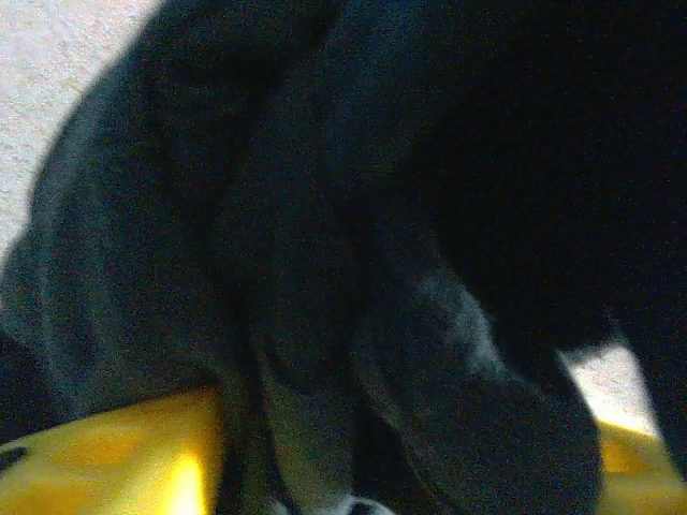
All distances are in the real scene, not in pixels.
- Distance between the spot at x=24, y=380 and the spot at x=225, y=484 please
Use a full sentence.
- The spot at x=24, y=380 and the spot at x=225, y=484 are 0.201 m apart.
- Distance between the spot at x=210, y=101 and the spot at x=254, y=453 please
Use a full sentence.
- The spot at x=210, y=101 and the spot at x=254, y=453 are 0.067 m apart.
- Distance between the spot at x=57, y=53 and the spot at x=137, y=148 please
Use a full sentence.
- The spot at x=57, y=53 and the spot at x=137, y=148 are 0.321 m apart.
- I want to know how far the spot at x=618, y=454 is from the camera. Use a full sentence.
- From the look of it, the spot at x=618, y=454 is 0.065 m from the camera.
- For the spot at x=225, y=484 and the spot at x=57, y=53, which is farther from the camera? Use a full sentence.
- Between the spot at x=57, y=53 and the spot at x=225, y=484, the one that lies farther from the camera is the spot at x=57, y=53.
